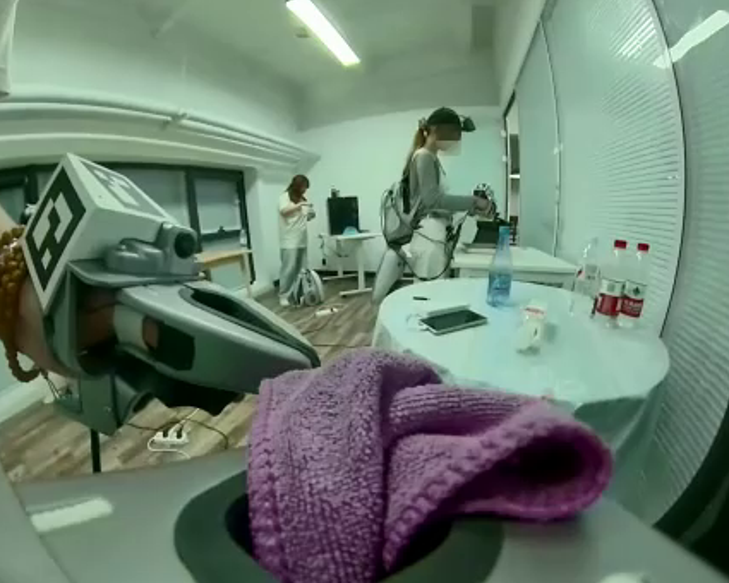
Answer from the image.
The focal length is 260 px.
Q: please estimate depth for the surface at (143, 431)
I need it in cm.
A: Approximately 107.3 centimeters.
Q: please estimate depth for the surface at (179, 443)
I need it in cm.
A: Approximately 103.3 centimeters.
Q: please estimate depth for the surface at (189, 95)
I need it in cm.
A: Approximately 209.8 centimeters.
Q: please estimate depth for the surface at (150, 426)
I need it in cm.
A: Approximately 112.1 centimeters.
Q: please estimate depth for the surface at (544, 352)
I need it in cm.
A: Approximately 46.9 centimeters.
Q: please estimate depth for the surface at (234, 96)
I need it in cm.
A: Approximately 266.3 centimeters.
